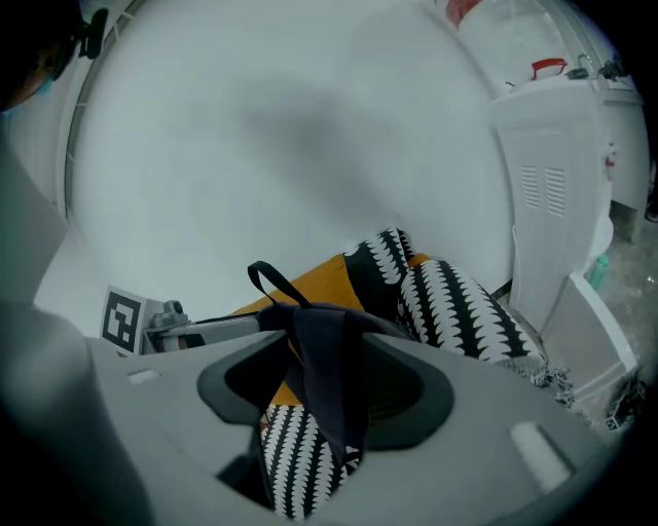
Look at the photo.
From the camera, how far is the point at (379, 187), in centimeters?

The depth is 37.9 cm.

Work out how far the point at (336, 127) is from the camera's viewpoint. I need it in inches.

12.7 in from the camera.

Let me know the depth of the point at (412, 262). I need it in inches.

It's 19.3 in away.

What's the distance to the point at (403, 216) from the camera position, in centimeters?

That's 41.0 cm.

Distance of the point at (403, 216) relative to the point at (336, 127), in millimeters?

Approximately 297 mm.

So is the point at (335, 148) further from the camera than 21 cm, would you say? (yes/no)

yes

